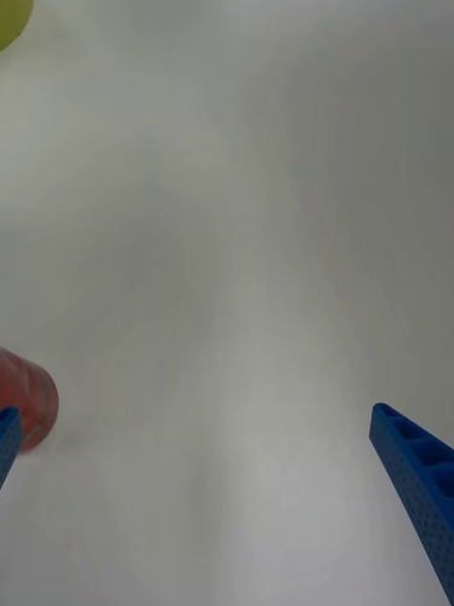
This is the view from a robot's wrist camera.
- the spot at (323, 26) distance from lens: 44.8 cm
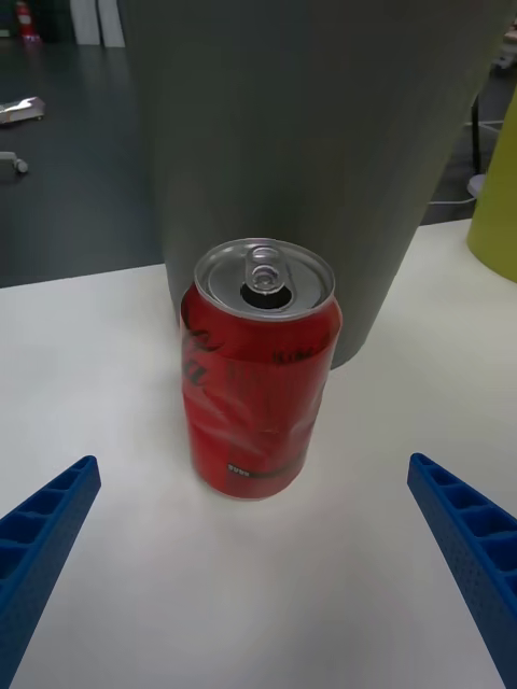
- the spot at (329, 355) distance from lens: 16.7 cm
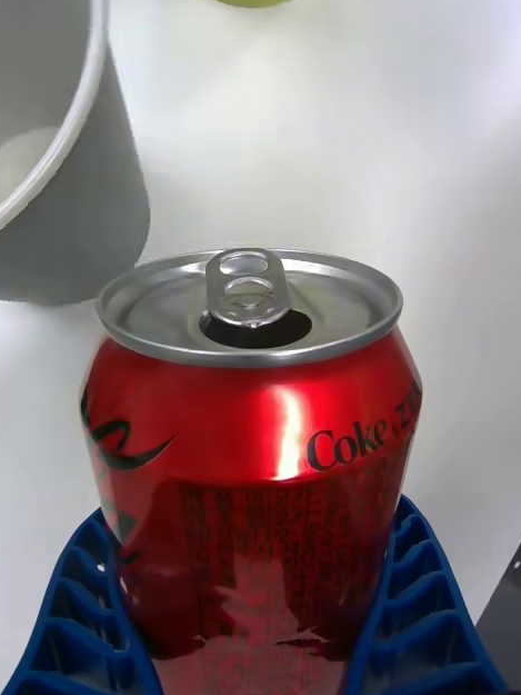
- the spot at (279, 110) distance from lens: 40.2 cm
